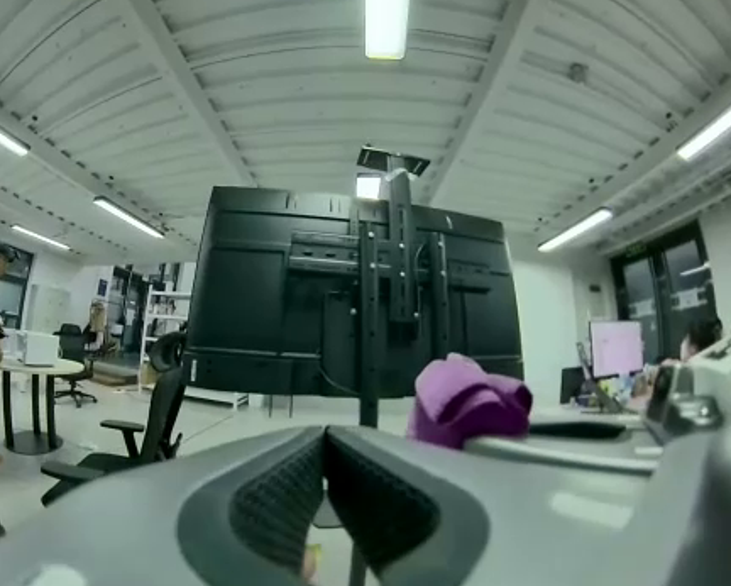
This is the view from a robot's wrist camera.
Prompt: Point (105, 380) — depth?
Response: The z-distance from the camera to point (105, 380) is 3.3 metres.

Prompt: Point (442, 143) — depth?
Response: The z-distance from the camera to point (442, 143) is 2.0 metres.

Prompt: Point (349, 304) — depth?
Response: The z-distance from the camera to point (349, 304) is 0.7 metres.

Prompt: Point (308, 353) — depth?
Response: The z-distance from the camera to point (308, 353) is 0.7 metres.

